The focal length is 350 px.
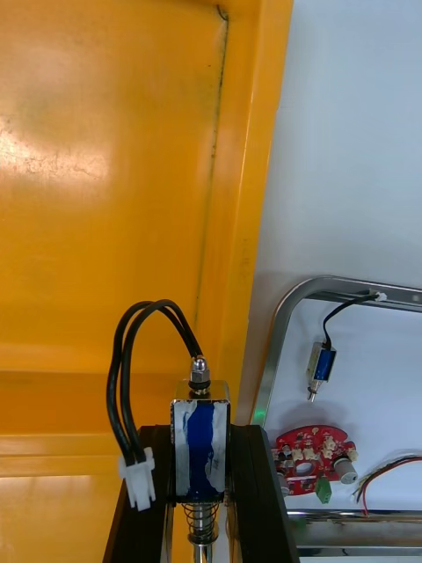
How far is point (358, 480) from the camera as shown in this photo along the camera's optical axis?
13.17 inches

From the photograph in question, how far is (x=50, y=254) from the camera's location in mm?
245

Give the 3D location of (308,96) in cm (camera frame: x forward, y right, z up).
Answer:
(25.0, 7.7, 12.9)

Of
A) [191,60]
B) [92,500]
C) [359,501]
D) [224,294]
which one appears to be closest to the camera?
[224,294]

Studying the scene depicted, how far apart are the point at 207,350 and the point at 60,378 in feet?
0.39

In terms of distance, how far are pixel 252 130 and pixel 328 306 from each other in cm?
16.6

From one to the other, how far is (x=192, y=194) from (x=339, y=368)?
0.20 m

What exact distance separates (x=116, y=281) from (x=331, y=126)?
7.79 inches

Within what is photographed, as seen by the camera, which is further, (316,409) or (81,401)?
(316,409)

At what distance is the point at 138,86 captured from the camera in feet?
0.75

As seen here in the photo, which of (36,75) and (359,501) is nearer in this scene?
(36,75)

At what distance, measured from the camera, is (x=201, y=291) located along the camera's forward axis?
26.2 centimetres

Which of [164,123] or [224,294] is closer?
[224,294]

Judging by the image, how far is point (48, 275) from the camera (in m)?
0.25

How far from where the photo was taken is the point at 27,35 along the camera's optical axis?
21.4cm

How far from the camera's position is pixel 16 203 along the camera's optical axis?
0.23m

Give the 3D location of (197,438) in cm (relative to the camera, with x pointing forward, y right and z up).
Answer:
(9.2, -0.1, -4.4)

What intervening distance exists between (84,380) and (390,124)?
1.001 ft

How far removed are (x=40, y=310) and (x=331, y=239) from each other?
229 mm

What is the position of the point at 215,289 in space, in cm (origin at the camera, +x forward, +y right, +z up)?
(22.4, 0.9, -1.1)

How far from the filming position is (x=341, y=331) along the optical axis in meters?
0.29

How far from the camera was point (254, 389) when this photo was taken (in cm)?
29.3

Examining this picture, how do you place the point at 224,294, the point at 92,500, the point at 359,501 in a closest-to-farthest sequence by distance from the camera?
the point at 224,294 < the point at 92,500 < the point at 359,501
